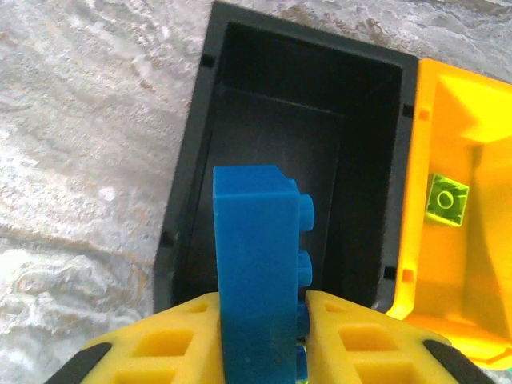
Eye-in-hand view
Q: If you're looking at the blue brick at column 256, row 240 in the image and want to look at the lime brick at column 446, row 202 next, which way do you shift your gaze, left or right? Return JSON.
A: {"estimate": "right"}
Q: If the lime brick at column 446, row 202 and the blue brick at column 256, row 240 were towed in a line straight toward the camera, would the blue brick at column 256, row 240 be in front? Return JSON.
A: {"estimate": "yes"}
Q: If you covered the right half of this photo with your hand, would most of the orange-yellow bin at column 416, row 160 still be visible? Return JSON.
A: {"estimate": "no"}
Q: If this image were split down the middle into two tiles, which tile would hold the part of the orange-yellow bin at column 416, row 160, left or right? Return JSON.
A: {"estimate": "right"}
Q: If the photo were mistakenly rotated 180 degrees and then flipped left-to-right, which side of centre would the lime brick at column 446, row 202 be on, left or right? Return JSON.
A: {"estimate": "right"}
